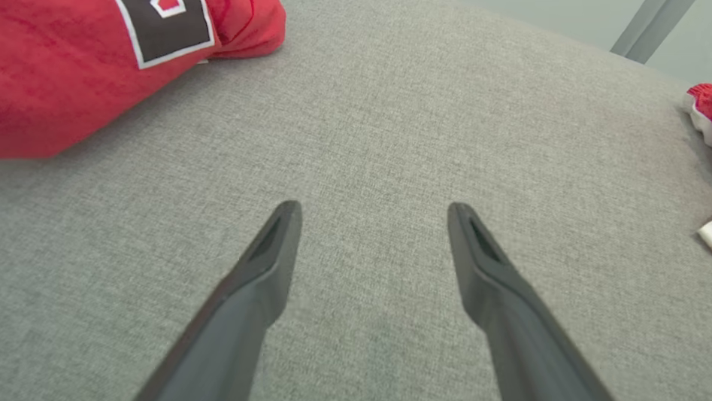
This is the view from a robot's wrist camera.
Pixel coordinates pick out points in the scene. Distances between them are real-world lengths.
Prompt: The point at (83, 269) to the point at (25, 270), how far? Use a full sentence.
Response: Measured in 3D, the distance from the point at (83, 269) to the point at (25, 270) is 0.021 m.

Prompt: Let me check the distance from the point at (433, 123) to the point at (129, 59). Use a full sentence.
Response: Between the point at (433, 123) and the point at (129, 59), the distance is 0.157 m.

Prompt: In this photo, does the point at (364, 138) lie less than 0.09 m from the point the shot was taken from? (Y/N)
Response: N

